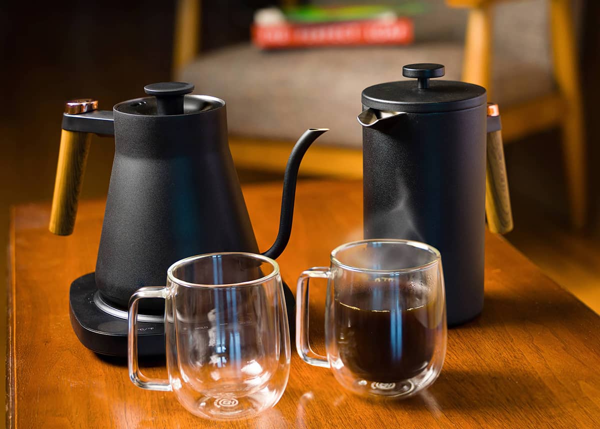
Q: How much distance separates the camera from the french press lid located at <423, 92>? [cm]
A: 90.1 cm
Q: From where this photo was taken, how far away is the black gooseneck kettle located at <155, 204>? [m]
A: 0.881 m
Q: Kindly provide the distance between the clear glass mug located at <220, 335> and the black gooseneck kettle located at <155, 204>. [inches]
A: 5.7 in
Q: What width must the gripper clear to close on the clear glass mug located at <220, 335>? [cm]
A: 11.8 cm
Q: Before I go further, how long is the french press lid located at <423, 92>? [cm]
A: 9.8 cm
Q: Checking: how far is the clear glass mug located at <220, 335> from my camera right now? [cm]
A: 78.8 cm
